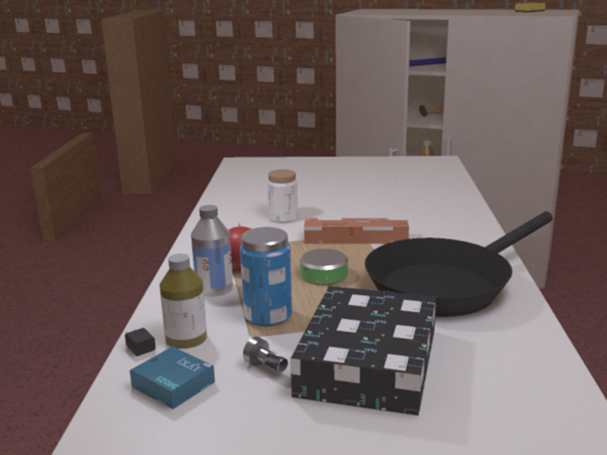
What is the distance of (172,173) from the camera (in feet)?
13.814

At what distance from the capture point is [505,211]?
8.491ft

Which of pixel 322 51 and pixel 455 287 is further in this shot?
pixel 322 51

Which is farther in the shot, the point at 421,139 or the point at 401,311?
the point at 421,139

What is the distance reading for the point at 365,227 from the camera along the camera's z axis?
1.324m

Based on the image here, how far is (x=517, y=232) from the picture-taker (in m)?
1.224

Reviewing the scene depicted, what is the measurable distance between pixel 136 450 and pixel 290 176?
75.0 cm

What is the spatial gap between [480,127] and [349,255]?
1414 mm

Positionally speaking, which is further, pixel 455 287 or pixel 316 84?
pixel 316 84

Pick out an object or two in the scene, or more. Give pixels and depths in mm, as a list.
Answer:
- bottle (212, 252): 1110 mm
- pan (448, 268): 1213 mm

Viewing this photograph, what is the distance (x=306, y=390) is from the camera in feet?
2.821

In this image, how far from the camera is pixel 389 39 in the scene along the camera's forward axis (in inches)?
92.09

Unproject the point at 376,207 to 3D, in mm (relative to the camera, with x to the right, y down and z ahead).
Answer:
(164, -45, 1534)

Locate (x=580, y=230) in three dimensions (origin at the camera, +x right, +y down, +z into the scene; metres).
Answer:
(1.297, 0.012, 3.200)

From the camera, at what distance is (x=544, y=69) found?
2.364m

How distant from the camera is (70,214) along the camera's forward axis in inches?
133.32

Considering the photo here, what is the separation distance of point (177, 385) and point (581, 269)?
2.337 m

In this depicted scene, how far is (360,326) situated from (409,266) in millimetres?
333
